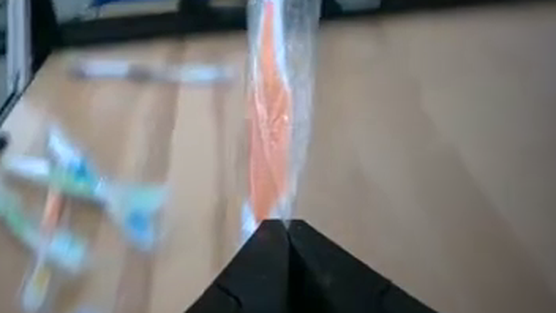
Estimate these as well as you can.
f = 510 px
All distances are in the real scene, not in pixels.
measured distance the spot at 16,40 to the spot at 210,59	24 cm
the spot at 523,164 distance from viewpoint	41 cm
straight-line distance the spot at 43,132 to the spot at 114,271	22 cm
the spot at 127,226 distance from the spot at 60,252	5 cm
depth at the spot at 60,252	35 cm
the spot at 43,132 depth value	49 cm
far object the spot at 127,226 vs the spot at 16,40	The spot at 16,40
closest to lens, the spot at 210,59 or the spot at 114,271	The spot at 114,271
